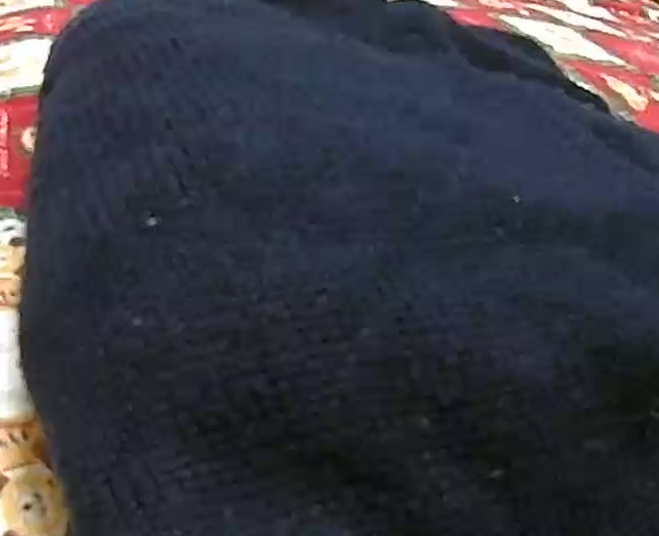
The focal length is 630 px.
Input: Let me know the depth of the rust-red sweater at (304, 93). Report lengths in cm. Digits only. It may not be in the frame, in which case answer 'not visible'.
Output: not visible
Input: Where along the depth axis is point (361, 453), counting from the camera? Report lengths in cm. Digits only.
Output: 9.4
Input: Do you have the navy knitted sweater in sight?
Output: Yes
